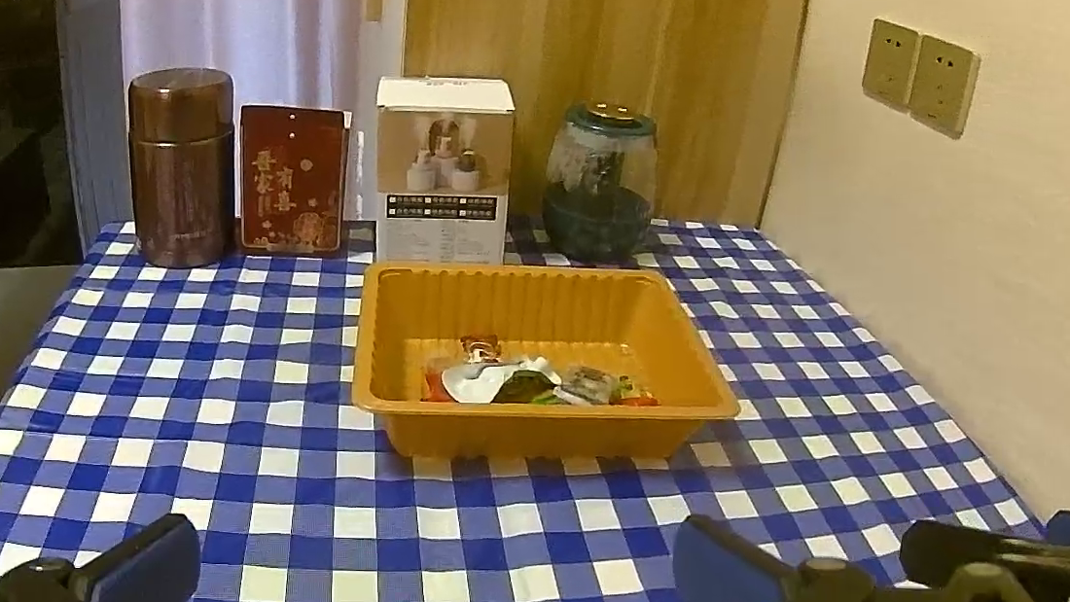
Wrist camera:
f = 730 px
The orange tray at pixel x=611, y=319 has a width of 0.275 metres.
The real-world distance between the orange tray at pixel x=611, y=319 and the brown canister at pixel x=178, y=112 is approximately 0.466 metres.
